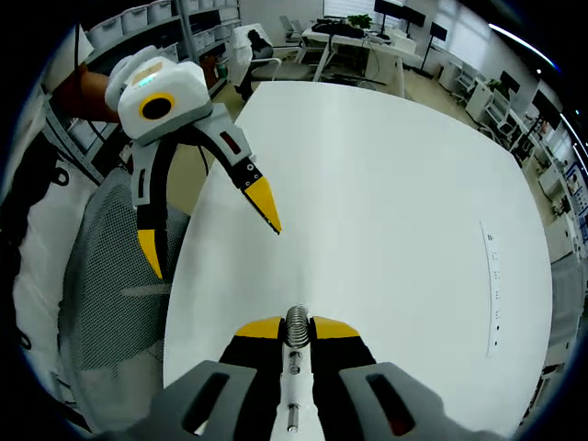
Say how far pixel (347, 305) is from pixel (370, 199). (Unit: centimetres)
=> about 17.0 cm
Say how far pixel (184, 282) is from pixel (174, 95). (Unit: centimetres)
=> about 24.6 cm
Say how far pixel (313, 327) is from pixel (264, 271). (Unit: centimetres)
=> about 16.6 cm
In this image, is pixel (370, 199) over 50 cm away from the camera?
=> no
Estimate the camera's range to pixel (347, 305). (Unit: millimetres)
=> about 233 mm
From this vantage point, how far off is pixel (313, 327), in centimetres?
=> about 9.6 cm
